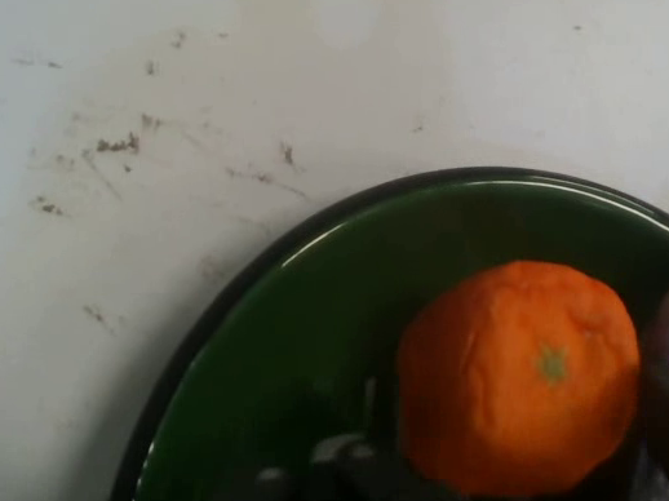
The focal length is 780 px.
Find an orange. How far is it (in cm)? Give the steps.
Location: (522, 349)
Opposite edges: (518, 261), (518, 497)
Span in the image = 497 - 261 = 236 px
Actual span ≈ 6.2 cm
Distance from the camera = focal length × actual span / span in the image = 780 × 6.2 / 236 = 20.5 cm
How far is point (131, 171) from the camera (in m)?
0.22
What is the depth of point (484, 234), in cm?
23.4
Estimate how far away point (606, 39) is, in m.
0.30
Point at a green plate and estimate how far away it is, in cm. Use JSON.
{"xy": [288, 349], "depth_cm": 21.1}
